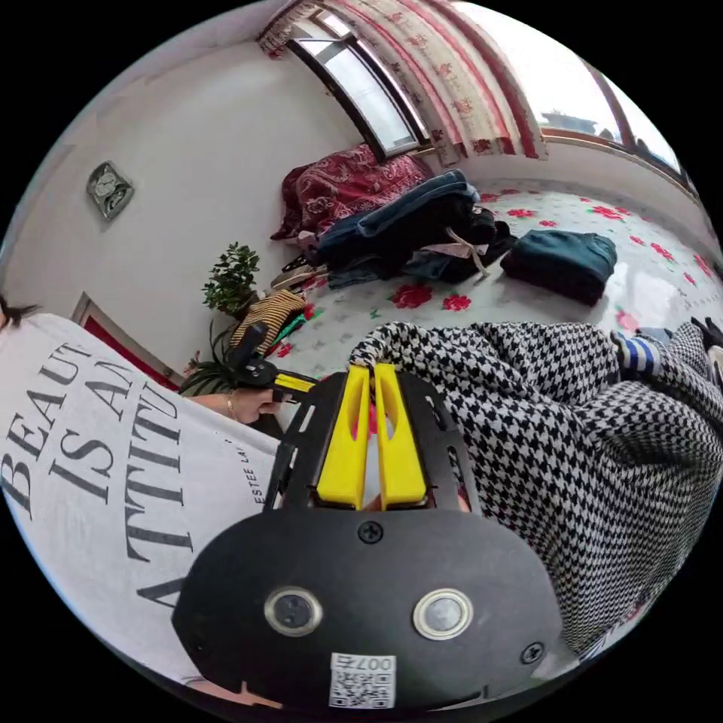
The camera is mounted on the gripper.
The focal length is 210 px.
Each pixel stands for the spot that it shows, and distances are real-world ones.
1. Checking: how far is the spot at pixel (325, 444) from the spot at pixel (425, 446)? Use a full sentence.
Taking depth into account, the spot at pixel (325, 444) and the spot at pixel (425, 446) are 36 millimeters apart.
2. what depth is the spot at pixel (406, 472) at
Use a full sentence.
The spot at pixel (406, 472) has a depth from the camera of 64 millimeters.
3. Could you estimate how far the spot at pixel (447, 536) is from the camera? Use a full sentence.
The distance between the lens and the spot at pixel (447, 536) is 41 millimeters.
